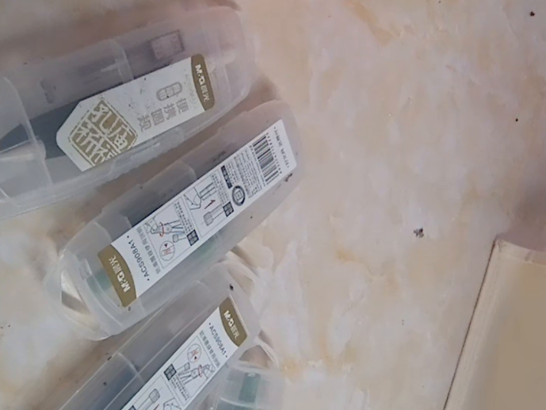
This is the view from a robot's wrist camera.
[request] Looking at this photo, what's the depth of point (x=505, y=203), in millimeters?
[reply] 485 mm
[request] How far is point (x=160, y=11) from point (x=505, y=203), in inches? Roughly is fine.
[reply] 14 in
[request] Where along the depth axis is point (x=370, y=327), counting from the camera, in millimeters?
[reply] 354 mm
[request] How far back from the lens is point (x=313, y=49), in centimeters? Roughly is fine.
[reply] 30 cm
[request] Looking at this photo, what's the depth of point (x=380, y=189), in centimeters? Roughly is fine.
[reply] 35 cm
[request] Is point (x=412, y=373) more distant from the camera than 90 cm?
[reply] nope
